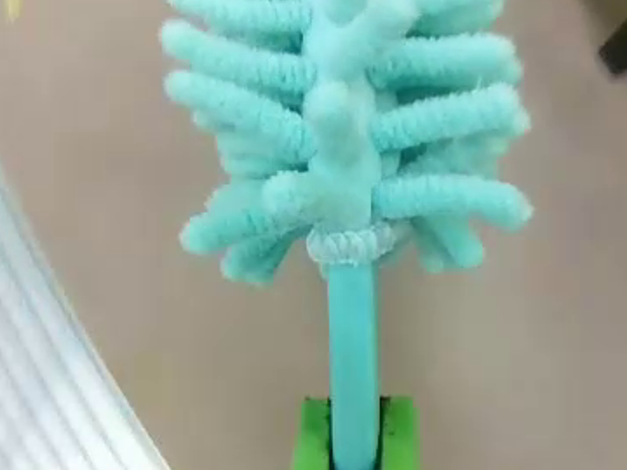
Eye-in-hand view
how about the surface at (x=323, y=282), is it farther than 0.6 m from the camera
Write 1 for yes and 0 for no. 0
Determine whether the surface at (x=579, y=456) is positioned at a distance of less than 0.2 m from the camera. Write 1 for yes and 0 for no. 0
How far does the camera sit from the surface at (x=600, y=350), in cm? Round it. 38 cm or so.
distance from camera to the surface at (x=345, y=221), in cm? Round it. 11 cm.
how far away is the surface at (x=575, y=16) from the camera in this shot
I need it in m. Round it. About 0.39 m.
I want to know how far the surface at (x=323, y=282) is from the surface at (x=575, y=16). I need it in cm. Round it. 25 cm or so.
